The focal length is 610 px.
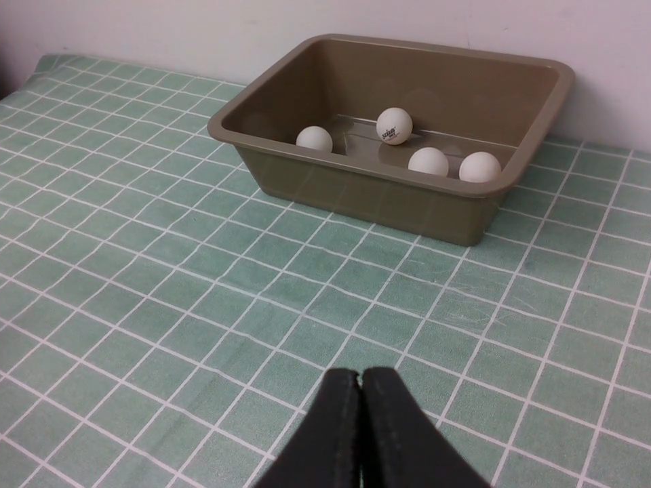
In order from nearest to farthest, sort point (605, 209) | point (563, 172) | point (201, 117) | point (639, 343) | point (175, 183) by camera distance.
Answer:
point (639, 343), point (605, 209), point (563, 172), point (175, 183), point (201, 117)

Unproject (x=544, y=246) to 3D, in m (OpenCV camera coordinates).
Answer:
(0.175, 0.002, 0.490)

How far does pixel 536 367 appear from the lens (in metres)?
0.406

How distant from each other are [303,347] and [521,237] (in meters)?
0.204

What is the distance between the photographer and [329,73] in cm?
63.3

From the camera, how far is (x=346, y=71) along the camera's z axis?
626mm

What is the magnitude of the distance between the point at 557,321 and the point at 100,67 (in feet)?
2.157

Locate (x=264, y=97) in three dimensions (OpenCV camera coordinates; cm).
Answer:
(-5.5, -13.3, 56.6)

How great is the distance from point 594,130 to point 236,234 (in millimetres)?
345

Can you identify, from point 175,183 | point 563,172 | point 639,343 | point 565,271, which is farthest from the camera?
point 175,183

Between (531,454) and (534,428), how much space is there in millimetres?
18

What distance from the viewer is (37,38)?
2.706 feet

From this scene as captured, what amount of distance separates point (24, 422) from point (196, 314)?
0.440 feet

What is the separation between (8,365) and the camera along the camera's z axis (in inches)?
16.84

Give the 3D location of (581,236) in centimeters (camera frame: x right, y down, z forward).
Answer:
(20.7, -0.6, 49.4)

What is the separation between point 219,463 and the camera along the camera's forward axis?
377 millimetres

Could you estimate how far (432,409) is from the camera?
39.0 cm

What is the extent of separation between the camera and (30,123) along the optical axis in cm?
71.1

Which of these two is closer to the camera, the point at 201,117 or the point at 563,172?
the point at 563,172

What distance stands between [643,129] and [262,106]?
0.347 meters

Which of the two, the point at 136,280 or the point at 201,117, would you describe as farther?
the point at 201,117

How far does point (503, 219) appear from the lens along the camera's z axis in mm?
519

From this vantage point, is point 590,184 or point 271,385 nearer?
point 271,385
